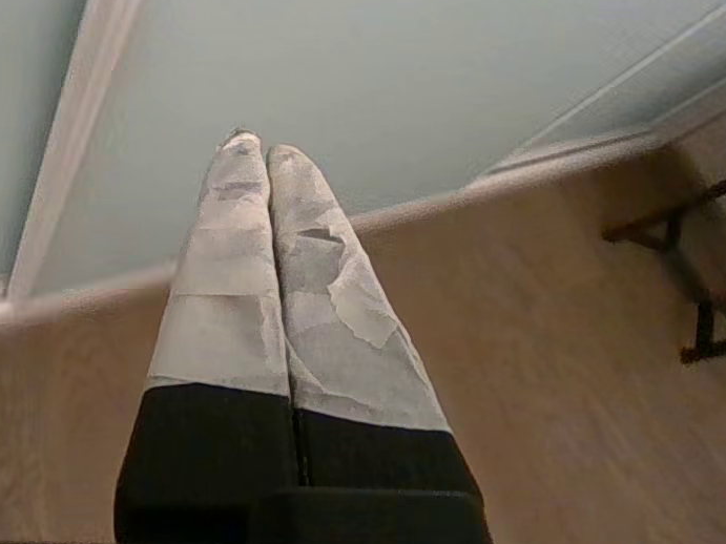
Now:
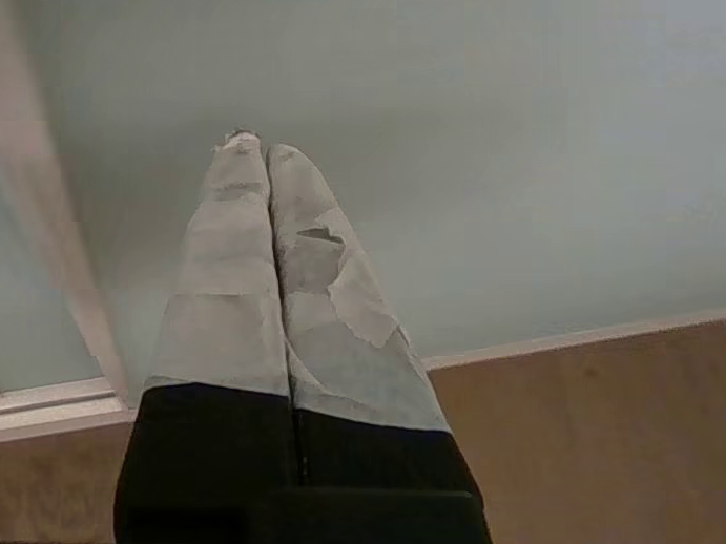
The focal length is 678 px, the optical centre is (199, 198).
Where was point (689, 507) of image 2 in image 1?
[454, 343]
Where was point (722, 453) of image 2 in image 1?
[470, 302]
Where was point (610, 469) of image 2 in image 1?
[399, 323]
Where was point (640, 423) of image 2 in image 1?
[415, 288]
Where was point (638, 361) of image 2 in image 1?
[408, 244]
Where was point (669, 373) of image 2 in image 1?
[430, 250]
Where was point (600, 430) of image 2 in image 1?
[388, 295]
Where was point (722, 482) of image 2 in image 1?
[472, 322]
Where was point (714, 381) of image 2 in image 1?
[460, 253]
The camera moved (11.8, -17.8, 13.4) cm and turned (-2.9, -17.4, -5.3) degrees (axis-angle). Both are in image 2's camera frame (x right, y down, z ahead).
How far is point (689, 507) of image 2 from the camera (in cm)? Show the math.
Match in image 1: (454, 343)
Lens distortion: too large to triangulate
Depth ≈ 99.7 cm
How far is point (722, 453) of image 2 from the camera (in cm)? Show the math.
Match in image 1: (470, 302)
Lens distortion: too large to triangulate
Depth ≈ 103.9 cm
